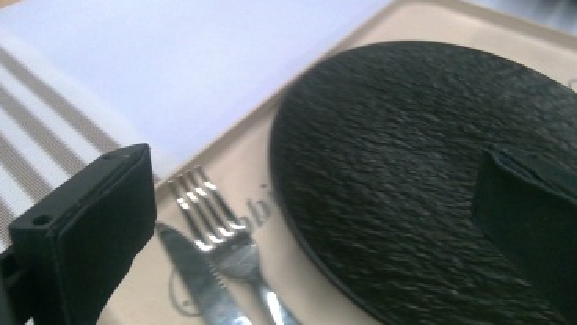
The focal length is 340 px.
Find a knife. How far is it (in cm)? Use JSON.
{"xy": [174, 244], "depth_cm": 17.8}
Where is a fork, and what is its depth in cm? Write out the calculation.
Location: (223, 239)
Endpoints: (215, 265), (251, 239)
Size in pixels = √((251 − 215)² + (265 − 239)²) = 44 px
Real size ≈ 2.2 cm
Depth = focal length × real size / size in pixels = 340 × 2.2 / 44 = 17.0 cm
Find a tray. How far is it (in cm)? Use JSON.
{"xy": [428, 16], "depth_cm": 32.8}
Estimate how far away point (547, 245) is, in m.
0.070
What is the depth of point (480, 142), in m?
0.213
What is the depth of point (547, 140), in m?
0.213
